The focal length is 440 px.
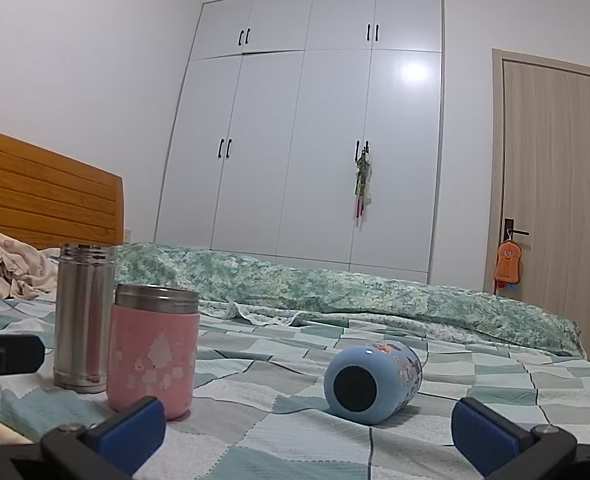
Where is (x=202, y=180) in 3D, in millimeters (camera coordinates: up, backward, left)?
(387, -2765, 592)

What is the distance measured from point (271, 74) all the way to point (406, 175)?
3.627ft

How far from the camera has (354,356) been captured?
416 millimetres

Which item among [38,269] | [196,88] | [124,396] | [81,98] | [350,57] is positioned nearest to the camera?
[124,396]

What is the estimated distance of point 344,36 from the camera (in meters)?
2.606

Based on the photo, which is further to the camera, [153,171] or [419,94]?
[153,171]

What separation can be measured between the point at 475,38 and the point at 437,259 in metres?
1.419

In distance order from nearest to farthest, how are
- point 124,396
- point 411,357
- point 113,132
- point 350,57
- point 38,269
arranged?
point 124,396, point 411,357, point 38,269, point 113,132, point 350,57

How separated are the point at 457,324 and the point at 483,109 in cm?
169.8

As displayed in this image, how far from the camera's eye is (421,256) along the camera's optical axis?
2.294 m

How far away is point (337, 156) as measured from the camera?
8.243ft

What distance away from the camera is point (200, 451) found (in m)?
0.277

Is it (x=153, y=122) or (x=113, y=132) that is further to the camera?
(x=153, y=122)

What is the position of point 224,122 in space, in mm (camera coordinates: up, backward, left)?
(768, -2774, 456)

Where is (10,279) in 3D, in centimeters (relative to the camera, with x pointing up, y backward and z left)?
(-8.8, -107.5, 82.3)

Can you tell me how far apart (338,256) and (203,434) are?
2140 millimetres

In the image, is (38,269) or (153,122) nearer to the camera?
(38,269)

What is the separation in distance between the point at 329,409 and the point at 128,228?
7.814ft

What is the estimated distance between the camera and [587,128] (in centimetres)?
208.8

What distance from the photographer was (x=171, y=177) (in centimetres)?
284.5

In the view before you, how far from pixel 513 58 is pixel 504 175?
77.7 cm

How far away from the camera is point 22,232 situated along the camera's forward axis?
1.647m

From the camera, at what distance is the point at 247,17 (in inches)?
112.21
